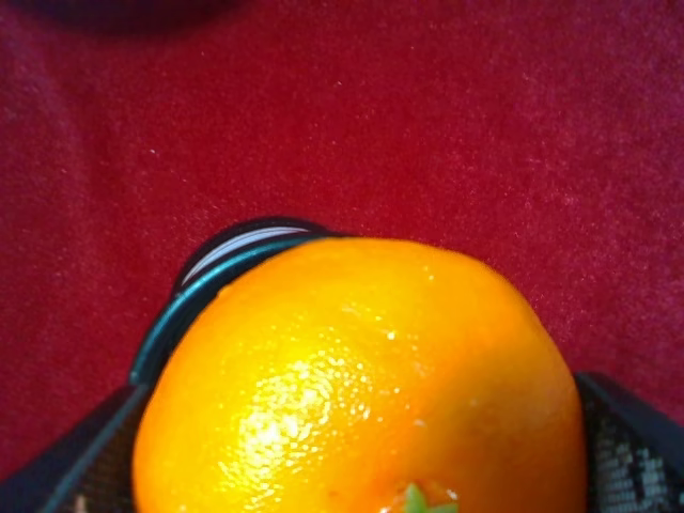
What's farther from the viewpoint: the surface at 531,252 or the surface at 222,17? My answer is the surface at 531,252.
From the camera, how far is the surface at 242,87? Its depth is about 237 mm.
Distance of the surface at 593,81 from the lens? Close to 270 mm.
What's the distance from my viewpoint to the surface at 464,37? Looks like 255 mm.
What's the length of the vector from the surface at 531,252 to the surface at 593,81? The distance is about 75 mm.
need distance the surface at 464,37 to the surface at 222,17 Roughly 93 mm in a straight line.
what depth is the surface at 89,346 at It's about 238 mm away.
